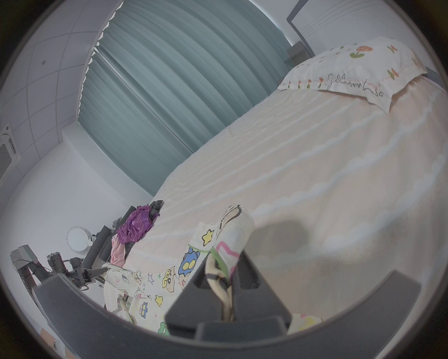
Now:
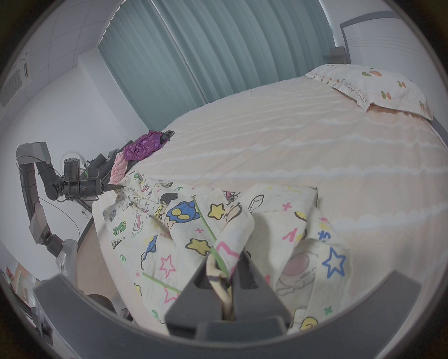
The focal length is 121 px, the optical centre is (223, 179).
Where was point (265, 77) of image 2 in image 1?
[239, 107]
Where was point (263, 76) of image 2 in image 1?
[237, 108]
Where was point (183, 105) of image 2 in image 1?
[172, 161]
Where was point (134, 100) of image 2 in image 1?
[124, 167]
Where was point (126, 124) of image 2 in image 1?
[123, 191]
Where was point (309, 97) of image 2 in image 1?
[300, 116]
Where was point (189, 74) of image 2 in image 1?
[167, 130]
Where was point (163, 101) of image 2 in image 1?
[151, 161]
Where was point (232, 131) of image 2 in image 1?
[217, 213]
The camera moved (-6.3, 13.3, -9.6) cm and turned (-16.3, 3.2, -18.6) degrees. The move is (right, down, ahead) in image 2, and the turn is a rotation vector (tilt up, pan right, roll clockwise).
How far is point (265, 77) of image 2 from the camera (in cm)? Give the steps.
Same point in image 1: (239, 107)
Lens distortion: too large to triangulate
Depth ≈ 102.3 cm
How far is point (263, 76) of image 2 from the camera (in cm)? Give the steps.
Same point in image 1: (237, 108)
Lens distortion: too large to triangulate
Depth ≈ 102.8 cm
